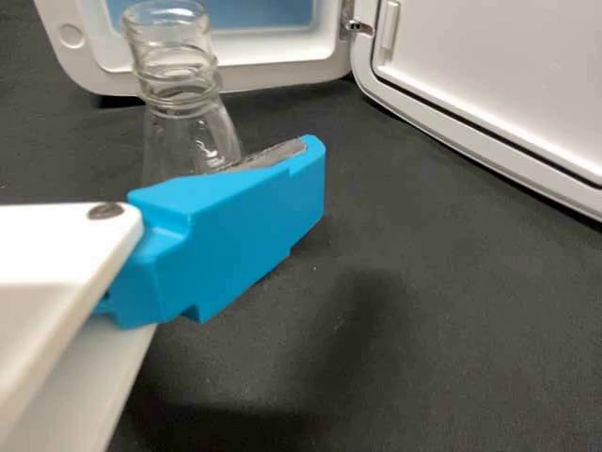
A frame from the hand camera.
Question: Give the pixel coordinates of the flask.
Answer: (183, 113)

